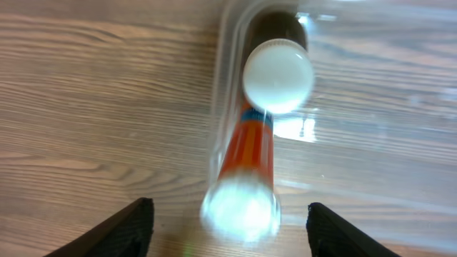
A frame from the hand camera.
To move the orange Redoxon tube at [248, 158] onto the spot where the container at [365, 142] is, which way and how far in camera left/right, up/down and forward/back? Measure in cm.

12.5 cm right, 0.0 cm up, 11.8 cm forward.

In the photo, is the white cap at [278, 75] right or left of the container at [365, 142]?

Left.

Check this for me: is the white cap at [278, 75] narrower than 6 cm?

Yes.

Hey, can you tell me whether the container at [365, 142] is closer to the camera or farther from it than the white cap at [278, 75]?

Farther.

Where is the white cap at [278, 75] vertically in the frame compared to the orange Redoxon tube at [248, 158], up or down?

Up.

